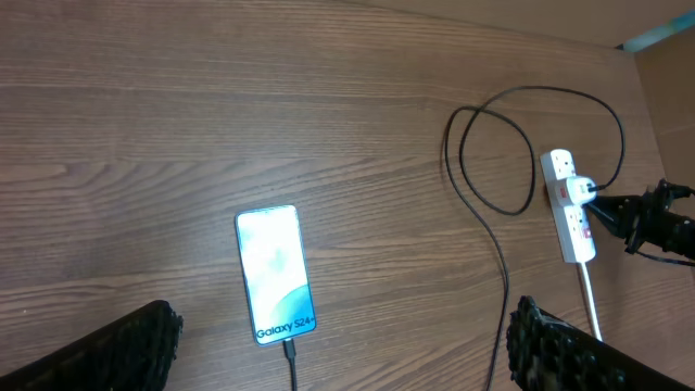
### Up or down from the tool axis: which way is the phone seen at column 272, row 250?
down

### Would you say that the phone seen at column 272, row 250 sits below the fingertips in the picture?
no

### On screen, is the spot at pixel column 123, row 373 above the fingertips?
no

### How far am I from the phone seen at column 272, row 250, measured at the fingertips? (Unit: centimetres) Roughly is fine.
35 centimeters

